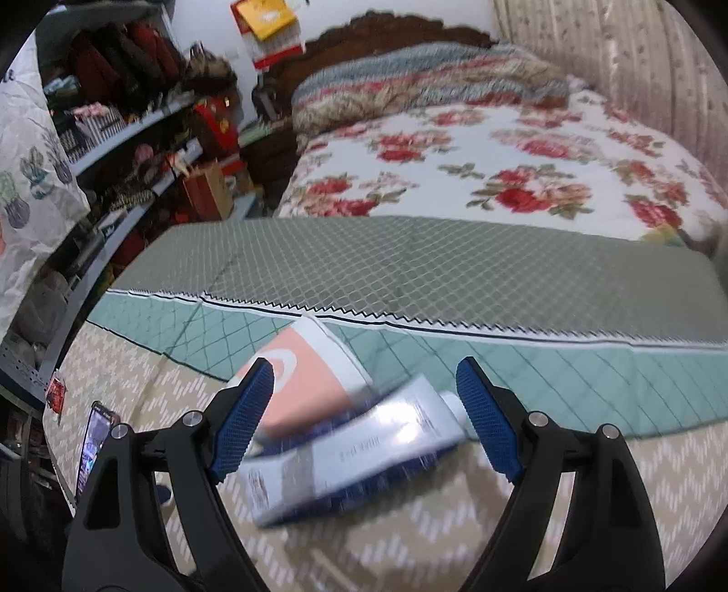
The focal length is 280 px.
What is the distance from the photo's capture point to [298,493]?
11.2 centimetres

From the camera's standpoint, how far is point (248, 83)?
1.49 meters

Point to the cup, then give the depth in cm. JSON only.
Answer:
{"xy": [309, 378], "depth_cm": 16.6}

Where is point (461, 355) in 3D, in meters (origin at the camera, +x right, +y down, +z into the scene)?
(0.074, 0.047, 0.200)

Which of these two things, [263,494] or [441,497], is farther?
[441,497]

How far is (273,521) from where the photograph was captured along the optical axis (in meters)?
0.10

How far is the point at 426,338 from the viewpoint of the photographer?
218 mm

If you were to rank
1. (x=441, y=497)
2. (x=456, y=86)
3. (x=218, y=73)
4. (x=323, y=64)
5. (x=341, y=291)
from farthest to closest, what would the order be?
1. (x=323, y=64)
2. (x=218, y=73)
3. (x=456, y=86)
4. (x=341, y=291)
5. (x=441, y=497)

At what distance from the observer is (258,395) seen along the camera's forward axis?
0.10 metres

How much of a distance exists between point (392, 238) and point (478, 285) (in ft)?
0.39

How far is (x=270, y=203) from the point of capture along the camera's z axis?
1.75 meters

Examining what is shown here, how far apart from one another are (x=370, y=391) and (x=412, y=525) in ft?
0.30

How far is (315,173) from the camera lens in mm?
700

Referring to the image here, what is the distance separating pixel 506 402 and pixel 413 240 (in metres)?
0.25

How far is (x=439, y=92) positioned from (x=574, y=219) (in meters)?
0.94

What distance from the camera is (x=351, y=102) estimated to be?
37.98 inches

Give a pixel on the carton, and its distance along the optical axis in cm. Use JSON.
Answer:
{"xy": [355, 460], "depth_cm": 12.0}

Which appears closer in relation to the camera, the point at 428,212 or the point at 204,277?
the point at 204,277

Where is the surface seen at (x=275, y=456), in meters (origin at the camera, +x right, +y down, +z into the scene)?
(-0.048, 0.088, 0.128)
